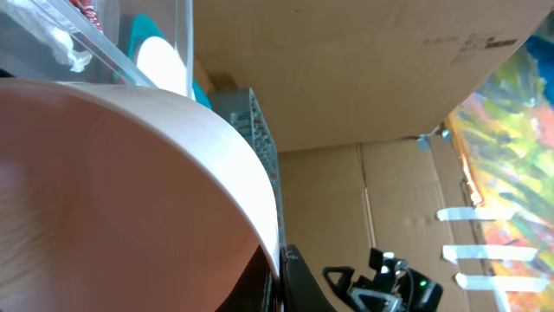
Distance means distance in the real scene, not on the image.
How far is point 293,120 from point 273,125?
7.1 centimetres

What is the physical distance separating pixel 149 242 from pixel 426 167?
1.278 meters

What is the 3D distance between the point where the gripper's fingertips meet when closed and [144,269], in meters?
0.072

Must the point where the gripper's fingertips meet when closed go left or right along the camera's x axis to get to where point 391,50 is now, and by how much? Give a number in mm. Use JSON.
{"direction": "right", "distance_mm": 270}

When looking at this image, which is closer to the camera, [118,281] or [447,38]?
[118,281]

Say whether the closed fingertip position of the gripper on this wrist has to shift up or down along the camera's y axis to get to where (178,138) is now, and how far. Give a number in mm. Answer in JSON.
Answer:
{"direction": "up", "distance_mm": 38}

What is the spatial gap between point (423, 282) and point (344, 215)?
64.0 centimetres

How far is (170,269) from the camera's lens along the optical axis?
0.130m

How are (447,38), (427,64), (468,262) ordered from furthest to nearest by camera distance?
(468,262) > (427,64) > (447,38)

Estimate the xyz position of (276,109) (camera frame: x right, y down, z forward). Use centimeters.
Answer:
(-0.4, -14.8, 88.1)

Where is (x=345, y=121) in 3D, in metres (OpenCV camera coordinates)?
(0.241, -0.126, 1.001)

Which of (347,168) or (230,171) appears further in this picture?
(347,168)

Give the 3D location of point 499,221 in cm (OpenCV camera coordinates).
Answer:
(88.0, 25.4, 110.3)

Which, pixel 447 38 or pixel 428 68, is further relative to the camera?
pixel 428 68

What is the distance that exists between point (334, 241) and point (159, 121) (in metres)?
1.171

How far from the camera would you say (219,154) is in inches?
2.98

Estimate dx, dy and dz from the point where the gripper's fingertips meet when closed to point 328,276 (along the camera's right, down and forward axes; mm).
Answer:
(103, 208, 471)

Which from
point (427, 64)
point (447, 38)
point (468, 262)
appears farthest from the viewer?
point (468, 262)

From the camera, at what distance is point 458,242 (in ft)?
3.589

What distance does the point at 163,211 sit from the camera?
0.127 metres

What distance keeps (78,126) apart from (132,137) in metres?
0.019

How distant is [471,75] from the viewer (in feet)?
2.582

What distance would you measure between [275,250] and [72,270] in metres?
0.100

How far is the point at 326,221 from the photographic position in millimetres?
1185

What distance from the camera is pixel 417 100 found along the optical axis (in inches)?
35.14

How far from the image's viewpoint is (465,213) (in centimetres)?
112.9

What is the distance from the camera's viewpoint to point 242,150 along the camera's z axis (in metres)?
0.092
